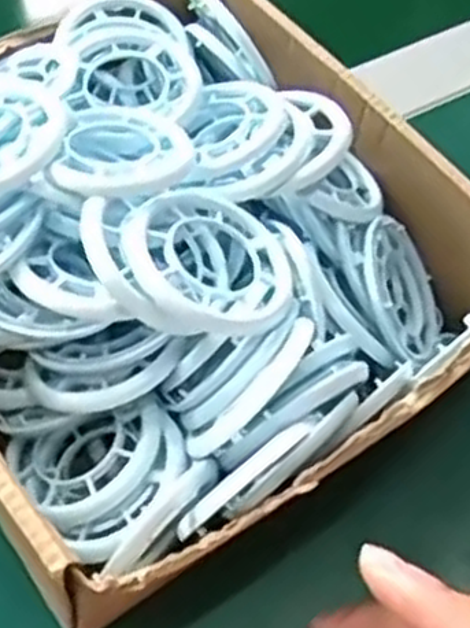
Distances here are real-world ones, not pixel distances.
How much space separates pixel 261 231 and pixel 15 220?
0.271 feet

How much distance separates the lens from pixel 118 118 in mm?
340

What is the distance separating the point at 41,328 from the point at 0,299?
0.023m

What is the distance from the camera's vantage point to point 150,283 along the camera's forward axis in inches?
11.45

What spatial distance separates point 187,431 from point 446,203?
126 mm

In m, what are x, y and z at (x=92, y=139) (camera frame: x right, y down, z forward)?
(-0.052, -0.064, 0.345)

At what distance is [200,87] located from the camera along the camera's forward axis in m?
0.359

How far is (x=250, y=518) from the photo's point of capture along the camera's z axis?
27.6 cm

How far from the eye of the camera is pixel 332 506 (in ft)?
1.084

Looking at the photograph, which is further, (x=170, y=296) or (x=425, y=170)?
(x=425, y=170)

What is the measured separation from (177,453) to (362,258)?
0.310 ft

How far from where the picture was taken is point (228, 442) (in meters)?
0.301

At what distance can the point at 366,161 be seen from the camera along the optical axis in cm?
37.6

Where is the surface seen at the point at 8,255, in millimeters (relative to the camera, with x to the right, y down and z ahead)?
(-73, -19, 304)

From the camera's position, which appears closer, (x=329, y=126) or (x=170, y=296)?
(x=170, y=296)

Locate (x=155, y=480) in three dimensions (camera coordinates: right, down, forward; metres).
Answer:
(-0.026, 0.053, 0.310)

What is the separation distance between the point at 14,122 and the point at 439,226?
0.161 meters

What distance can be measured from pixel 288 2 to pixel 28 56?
3.001 feet

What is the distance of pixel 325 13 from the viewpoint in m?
1.193

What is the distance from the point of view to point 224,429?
0.997ft
